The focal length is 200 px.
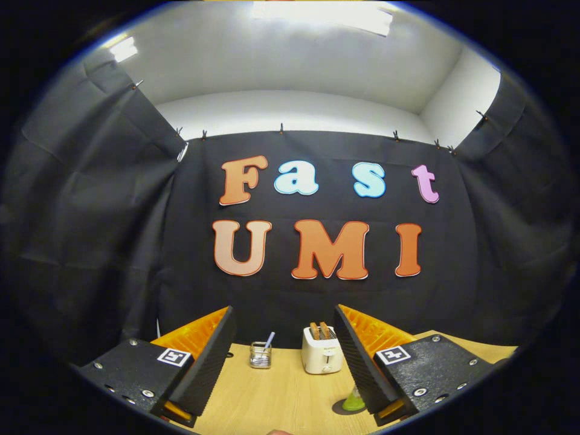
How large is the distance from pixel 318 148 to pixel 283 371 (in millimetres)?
1236

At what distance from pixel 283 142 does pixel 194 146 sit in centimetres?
61.3

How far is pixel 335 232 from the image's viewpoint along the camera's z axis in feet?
2.826

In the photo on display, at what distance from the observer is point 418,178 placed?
3.221ft

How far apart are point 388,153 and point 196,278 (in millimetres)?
1343

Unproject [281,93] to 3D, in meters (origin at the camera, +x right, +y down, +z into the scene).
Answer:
(-0.098, -1.764, 2.001)

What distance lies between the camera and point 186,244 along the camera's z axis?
878mm

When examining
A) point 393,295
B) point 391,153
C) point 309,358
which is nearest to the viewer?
point 309,358

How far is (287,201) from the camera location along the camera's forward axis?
0.944m

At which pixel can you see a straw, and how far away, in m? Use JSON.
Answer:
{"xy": [269, 340], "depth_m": 0.555}

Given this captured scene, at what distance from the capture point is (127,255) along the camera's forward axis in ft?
2.145

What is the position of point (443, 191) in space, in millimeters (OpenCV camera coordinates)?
(952, -199, 946)

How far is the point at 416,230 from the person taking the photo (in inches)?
33.56

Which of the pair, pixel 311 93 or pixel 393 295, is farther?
pixel 311 93

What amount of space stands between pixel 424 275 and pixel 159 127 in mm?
1757

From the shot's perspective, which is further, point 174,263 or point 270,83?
point 270,83

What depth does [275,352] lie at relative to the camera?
0.610m

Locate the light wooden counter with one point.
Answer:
[267, 393]

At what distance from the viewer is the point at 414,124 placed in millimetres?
1965
